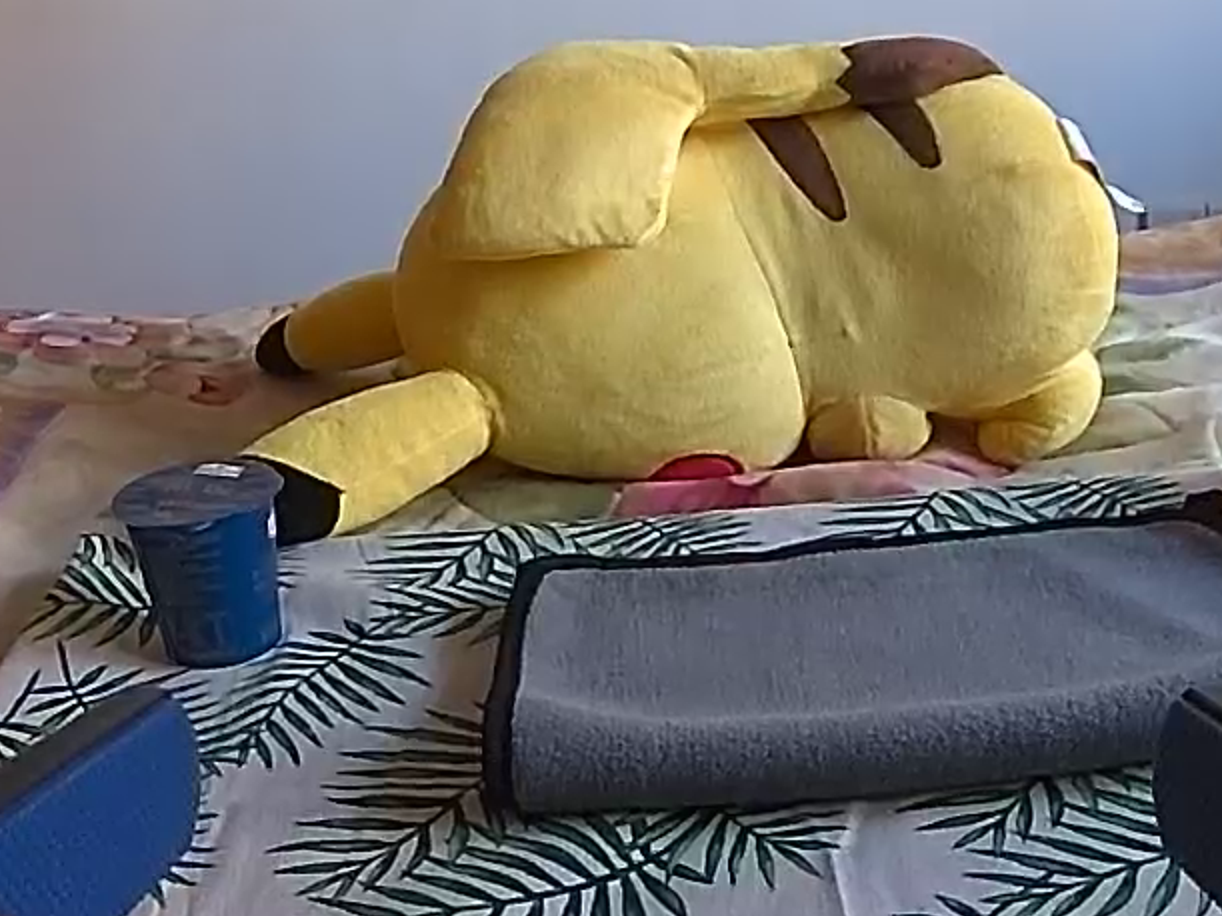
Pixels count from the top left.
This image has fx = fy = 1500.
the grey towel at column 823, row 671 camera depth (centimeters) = 51.6
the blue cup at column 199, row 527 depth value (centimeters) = 53.9
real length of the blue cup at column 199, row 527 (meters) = 0.081
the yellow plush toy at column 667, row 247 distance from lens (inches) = 29.2
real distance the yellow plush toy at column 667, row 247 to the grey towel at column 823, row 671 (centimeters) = 28.6
